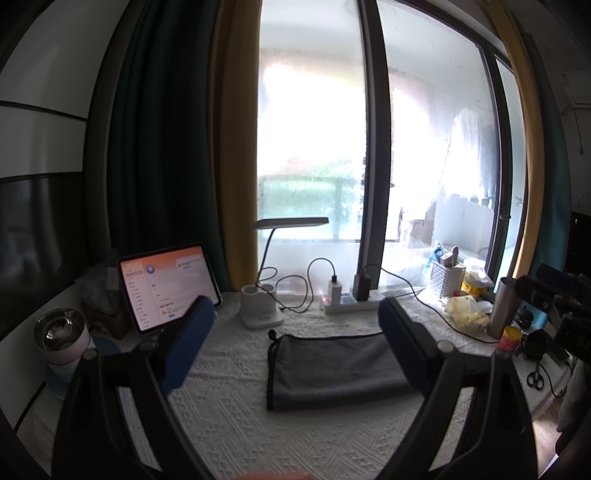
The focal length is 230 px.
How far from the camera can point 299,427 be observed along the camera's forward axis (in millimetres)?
248

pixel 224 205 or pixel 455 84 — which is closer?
pixel 224 205

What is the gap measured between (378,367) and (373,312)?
0.761ft

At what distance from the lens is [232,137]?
1.645 ft

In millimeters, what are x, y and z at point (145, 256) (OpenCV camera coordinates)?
(-341, 39, 443)

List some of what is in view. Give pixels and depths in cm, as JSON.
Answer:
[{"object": "folded grey towel", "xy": [332, 367], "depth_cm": 37.5}, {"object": "white tablecloth", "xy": [229, 417], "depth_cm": 25.4}]

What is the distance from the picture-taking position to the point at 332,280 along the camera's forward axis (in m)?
0.598

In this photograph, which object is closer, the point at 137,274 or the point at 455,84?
the point at 137,274

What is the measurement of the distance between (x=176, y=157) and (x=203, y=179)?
0.339ft

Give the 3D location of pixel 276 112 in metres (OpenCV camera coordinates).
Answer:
(-0.055, -0.406, 0.646)

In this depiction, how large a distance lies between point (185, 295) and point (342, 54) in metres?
0.935

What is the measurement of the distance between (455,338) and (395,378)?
0.244m

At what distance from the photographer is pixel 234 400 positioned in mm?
292

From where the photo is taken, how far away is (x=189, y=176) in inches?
19.95

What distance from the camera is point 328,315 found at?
0.573 metres

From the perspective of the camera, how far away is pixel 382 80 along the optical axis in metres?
0.612

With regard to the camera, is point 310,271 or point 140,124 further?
point 310,271

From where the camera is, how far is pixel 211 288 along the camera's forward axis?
557 mm
